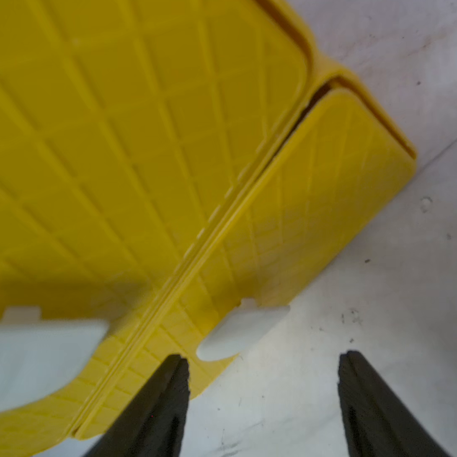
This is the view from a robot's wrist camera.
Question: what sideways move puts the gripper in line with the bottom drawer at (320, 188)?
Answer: 0.018 m right

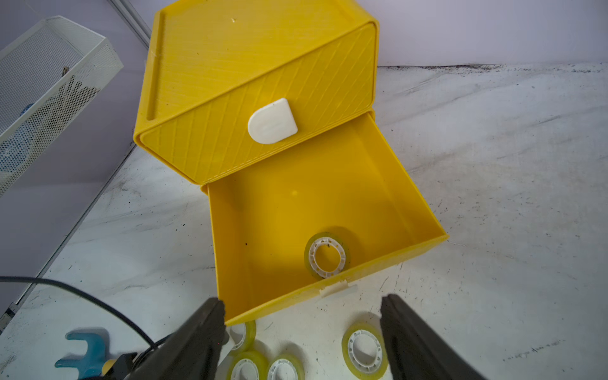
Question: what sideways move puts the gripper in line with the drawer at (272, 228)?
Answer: 0.034 m left

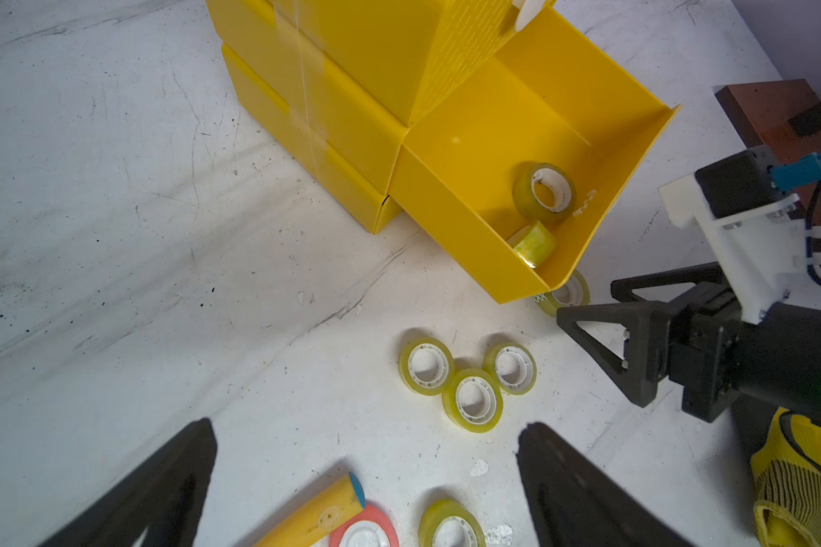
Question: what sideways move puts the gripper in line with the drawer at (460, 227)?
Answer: 0.058 m right

